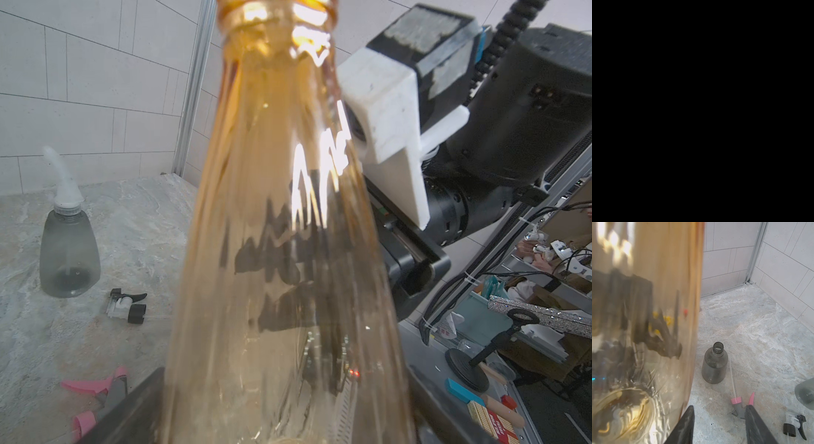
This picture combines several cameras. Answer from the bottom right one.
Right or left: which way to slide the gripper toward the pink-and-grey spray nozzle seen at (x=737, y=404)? Confirmed: right.
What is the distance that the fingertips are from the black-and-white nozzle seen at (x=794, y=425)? Estimated at 40.9 centimeters.
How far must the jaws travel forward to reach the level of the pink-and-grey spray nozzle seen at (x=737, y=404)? Looks like 19.2 centimeters.
